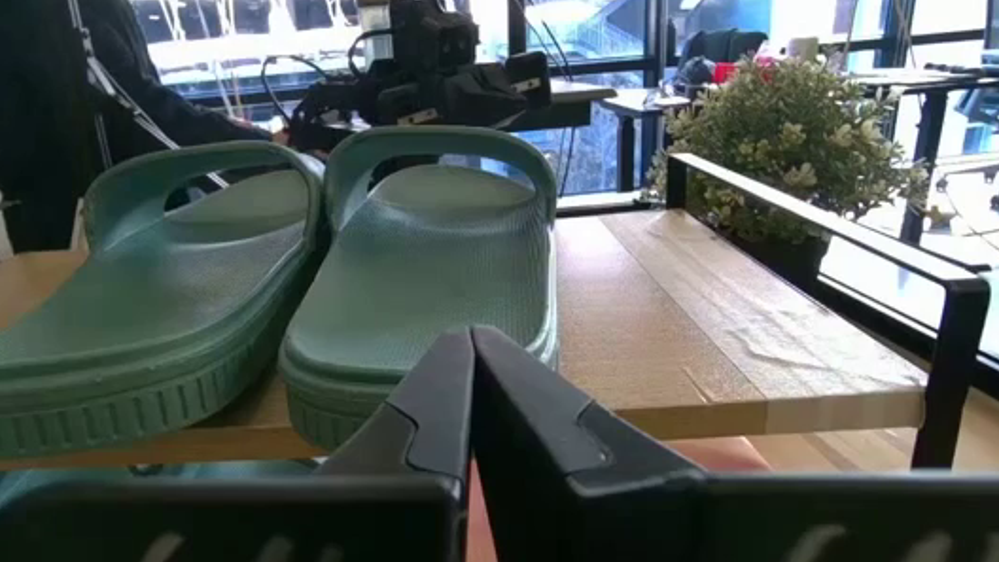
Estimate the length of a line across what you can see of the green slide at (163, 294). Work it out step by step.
Real size ≈ 16.2 cm
Edge pixels: (32, 455), (284, 147)
Apparent size = sqrt((284 - 32)^2 + (455 - 147)^2) = 398 px
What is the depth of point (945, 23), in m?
3.686
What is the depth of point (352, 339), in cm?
18.9
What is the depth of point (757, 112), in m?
0.452
